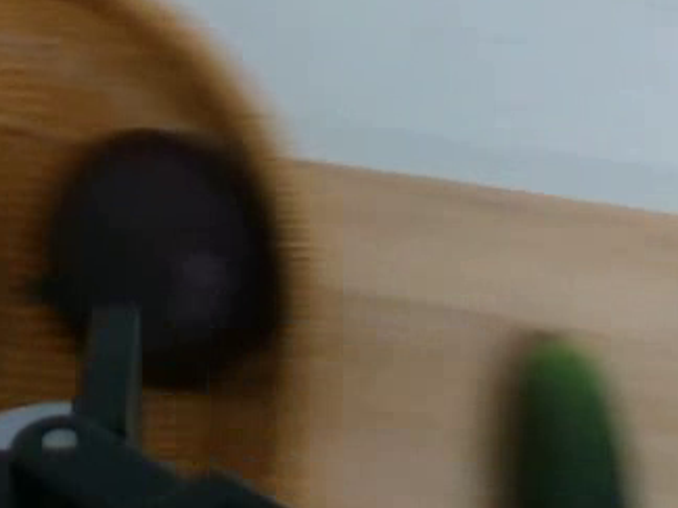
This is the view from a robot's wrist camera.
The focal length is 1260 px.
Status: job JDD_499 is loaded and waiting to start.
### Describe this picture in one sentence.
A blurry close-up shows a dark rounded object on a round brown wooden-looking surface, with a green elongated object on a light wood surface nearby and part of a dark gripper at the lower left.

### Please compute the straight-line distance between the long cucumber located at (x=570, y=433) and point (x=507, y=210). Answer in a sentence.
In the real scene, the long cucumber located at (x=570, y=433) and point (x=507, y=210) are separated by 88 millimetres, point to point.

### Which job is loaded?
JDD_499

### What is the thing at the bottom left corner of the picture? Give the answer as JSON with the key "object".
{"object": "part of a dark gripper"}

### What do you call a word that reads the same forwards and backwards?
A palindrome

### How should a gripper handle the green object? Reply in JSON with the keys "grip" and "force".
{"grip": "close the fingers across its narrow sides", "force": "gentle, to avoid bruising it"}

